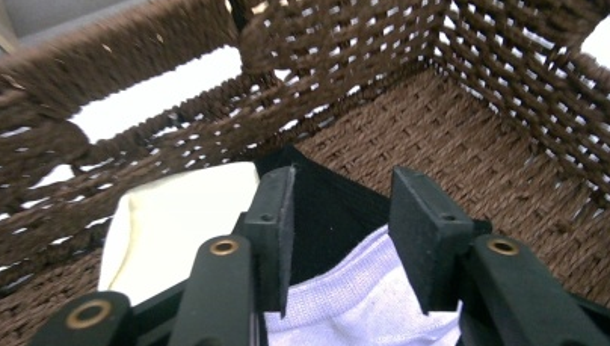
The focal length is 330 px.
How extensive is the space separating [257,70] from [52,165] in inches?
3.96

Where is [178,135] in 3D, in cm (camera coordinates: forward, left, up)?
(16.5, 6.3, 1.9)

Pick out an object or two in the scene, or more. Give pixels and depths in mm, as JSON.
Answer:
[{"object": "black cloth", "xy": [320, 206], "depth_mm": 155}, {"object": "cream cloth", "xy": [175, 221], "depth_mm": 175}, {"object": "lavender cloth", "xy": [358, 312], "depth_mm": 139}]

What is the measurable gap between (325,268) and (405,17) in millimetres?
157

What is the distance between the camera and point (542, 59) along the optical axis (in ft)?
0.59

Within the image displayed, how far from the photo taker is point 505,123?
0.22 meters

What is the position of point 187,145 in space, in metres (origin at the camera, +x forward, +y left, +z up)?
(0.174, 0.062, 0.014)

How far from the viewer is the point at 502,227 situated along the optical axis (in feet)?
0.62

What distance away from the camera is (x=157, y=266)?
16.7cm

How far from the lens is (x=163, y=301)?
0.210 feet

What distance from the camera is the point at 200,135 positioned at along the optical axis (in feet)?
0.57

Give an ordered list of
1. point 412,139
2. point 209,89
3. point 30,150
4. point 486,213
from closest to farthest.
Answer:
point 30,150
point 209,89
point 486,213
point 412,139

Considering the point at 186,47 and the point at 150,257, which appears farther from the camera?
the point at 150,257

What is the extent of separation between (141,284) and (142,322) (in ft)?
0.38

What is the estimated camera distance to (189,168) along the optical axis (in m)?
0.19

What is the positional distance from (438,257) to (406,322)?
84 millimetres

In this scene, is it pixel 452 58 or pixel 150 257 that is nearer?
pixel 150 257

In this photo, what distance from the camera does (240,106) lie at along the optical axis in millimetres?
174
